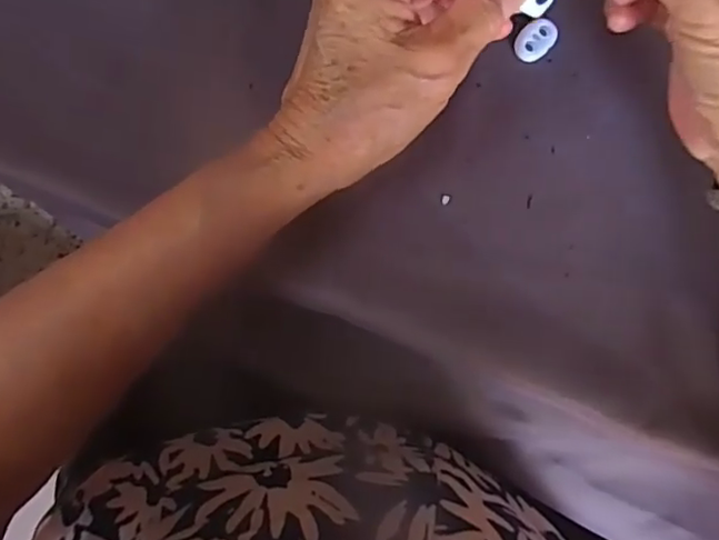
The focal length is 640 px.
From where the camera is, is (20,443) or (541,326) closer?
(20,443)

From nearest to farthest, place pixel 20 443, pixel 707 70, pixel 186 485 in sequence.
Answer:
pixel 707 70 → pixel 20 443 → pixel 186 485

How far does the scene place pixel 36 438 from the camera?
0.258 meters

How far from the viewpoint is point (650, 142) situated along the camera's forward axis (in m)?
0.309

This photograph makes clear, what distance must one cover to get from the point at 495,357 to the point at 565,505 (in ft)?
0.401

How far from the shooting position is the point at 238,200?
0.791 feet

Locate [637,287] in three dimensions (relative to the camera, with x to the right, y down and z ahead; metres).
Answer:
(0.125, 0.006, 0.307)

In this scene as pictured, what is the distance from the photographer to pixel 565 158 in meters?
0.308

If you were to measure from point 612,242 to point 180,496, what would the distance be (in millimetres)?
241

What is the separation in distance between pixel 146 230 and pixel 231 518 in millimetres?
142

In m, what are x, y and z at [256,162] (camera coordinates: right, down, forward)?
(-0.040, -0.042, 0.240)

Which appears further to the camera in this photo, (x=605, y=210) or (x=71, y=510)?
(x=71, y=510)

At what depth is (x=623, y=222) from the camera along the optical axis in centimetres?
31.0

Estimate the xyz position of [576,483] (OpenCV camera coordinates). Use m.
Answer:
(0.114, 0.111, 0.374)

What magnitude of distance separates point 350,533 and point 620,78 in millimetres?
243

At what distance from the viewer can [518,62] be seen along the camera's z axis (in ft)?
0.996

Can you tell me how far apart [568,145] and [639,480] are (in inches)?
7.11

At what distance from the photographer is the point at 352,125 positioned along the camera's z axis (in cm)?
23.2

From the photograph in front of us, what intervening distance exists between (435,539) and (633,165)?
192 mm

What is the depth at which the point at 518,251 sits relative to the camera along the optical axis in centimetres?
30.4

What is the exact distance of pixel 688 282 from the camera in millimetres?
305

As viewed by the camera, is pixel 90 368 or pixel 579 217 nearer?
pixel 90 368

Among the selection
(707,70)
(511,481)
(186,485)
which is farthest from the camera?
(511,481)
